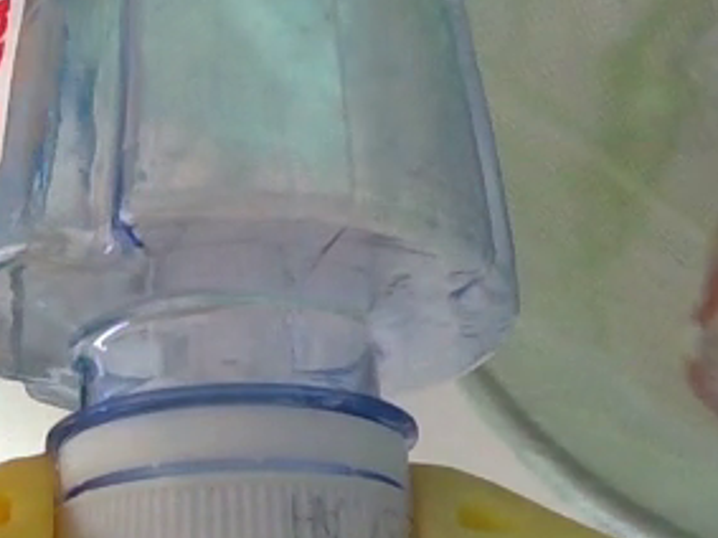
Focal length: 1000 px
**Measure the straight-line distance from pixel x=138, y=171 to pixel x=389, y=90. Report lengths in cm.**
I get 2.4 cm.

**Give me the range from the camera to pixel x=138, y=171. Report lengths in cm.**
Estimated at 7.8 cm.

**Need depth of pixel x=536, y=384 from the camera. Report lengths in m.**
Depth: 0.234 m.

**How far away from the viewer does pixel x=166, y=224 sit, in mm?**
It's 77 mm away.

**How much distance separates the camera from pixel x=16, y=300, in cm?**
Somewhere near 8.4 cm.

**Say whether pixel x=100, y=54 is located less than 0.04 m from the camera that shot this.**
No

